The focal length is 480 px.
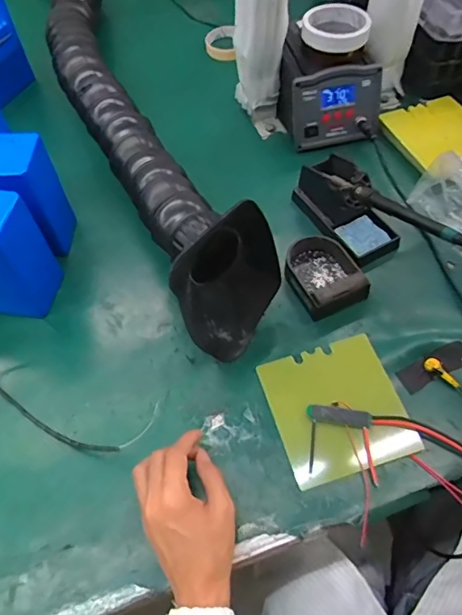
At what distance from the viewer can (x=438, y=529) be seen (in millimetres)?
652

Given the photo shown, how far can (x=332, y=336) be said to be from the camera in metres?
0.58

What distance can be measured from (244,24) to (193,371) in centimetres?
49.9

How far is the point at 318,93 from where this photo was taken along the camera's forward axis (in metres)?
0.70

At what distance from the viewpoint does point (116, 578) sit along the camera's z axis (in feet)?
1.45

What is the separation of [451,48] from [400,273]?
1.313ft

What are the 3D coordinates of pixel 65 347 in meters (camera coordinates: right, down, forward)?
(-0.203, 0.049, 0.586)

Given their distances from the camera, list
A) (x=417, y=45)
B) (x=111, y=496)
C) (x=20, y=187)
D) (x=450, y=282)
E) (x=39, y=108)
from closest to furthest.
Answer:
1. (x=111, y=496)
2. (x=20, y=187)
3. (x=450, y=282)
4. (x=417, y=45)
5. (x=39, y=108)

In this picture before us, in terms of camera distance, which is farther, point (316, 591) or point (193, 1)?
point (193, 1)

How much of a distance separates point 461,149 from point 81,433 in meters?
0.73

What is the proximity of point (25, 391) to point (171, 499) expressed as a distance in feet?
0.81

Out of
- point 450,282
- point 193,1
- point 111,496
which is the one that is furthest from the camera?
point 193,1

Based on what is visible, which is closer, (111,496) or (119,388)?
(111,496)

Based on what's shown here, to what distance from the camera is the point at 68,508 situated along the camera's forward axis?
47.5cm

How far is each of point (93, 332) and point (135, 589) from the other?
0.945 ft

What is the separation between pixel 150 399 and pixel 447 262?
1.342 feet

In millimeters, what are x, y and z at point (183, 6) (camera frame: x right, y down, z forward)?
(-108, -691, 1098)

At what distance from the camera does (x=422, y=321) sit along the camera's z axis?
1.918 ft

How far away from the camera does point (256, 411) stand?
1.715ft

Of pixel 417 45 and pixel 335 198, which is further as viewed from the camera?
pixel 417 45

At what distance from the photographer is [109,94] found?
2.200 ft

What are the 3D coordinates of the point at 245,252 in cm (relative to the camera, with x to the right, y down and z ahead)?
(1.7, -6.1, 53.2)

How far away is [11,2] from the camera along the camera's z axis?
122.4cm
